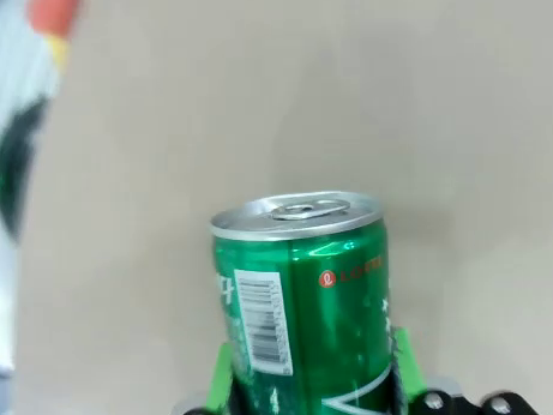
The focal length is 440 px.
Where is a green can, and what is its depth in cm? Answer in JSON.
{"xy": [301, 259], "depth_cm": 11.7}
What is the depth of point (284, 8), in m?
0.173
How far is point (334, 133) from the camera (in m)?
0.180
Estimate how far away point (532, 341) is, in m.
0.173
